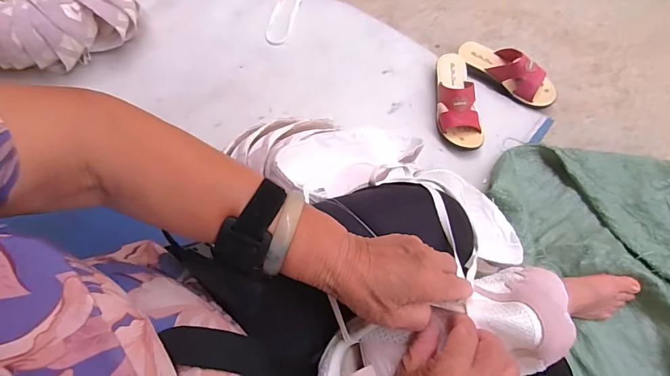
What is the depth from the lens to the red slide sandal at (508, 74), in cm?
86.9
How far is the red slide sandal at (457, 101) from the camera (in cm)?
84.1
